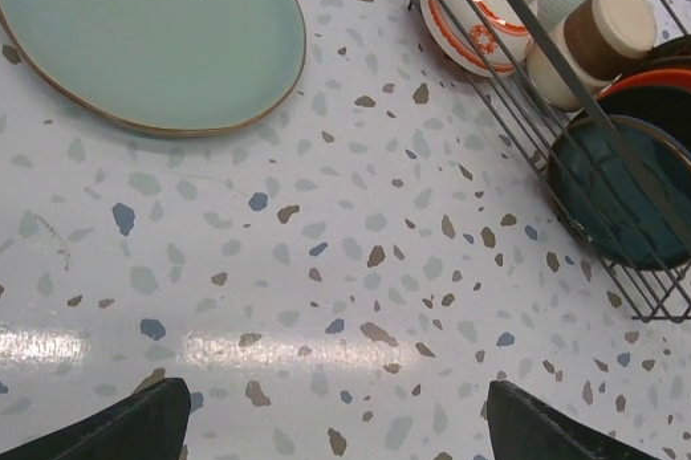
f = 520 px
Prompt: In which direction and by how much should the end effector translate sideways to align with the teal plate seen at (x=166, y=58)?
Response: Left 13.0 cm.

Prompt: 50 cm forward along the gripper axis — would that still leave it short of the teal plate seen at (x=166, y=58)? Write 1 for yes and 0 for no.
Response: 0

